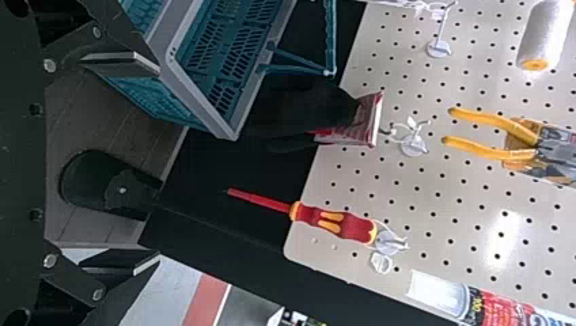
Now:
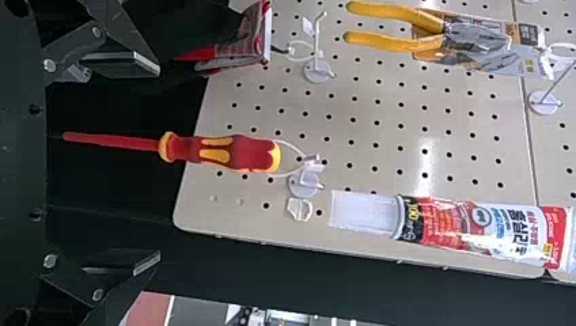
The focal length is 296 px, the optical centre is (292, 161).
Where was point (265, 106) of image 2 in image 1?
[364, 171]
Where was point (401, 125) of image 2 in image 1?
[482, 207]
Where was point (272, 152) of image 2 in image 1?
[371, 232]
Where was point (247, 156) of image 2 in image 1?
[353, 232]
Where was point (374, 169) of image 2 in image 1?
[450, 241]
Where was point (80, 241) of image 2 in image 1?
[214, 247]
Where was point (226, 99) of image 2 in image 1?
[332, 161]
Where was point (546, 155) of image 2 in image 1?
out of view
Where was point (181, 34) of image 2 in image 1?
[308, 114]
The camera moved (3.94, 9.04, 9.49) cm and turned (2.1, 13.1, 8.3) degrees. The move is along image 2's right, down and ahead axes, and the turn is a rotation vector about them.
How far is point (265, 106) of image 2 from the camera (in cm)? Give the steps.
In image 1: (364, 171)
Lens distortion: small
Corrected for the turn = (364, 171) rotated by (-2.1, -13.1, -8.3) degrees = (297, 176)
Disparity in y = 176 - 106 = 70 px
Pixels from centre = 176 - 161 = 15 px
Depth = (focal length × move down - pixels from centre × move ahead) / disparity = (296 × 9.04 - 15 × 9.49) / 70 = (2675.84 - 142.35) / 70 = 2533.49 / 70 = 36.2 cm
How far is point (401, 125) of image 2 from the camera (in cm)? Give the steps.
In image 1: (482, 207)
Lens distortion: small
Corrected for the turn = (482, 207) rotated by (-2.1, -13.1, -8.3) degrees = (403, 192)
Disparity in y = 192 - 125 = 67 px
Pixels from centre = 192 - 161 = 31 px
Depth = (focal length × move down - pixels from centre × move ahead) / disparity = (296 × 9.04 - 31 × 9.49) / 67 = (2675.84 - 294.19) / 67 = 2381.65 / 67 = 35.5 cm
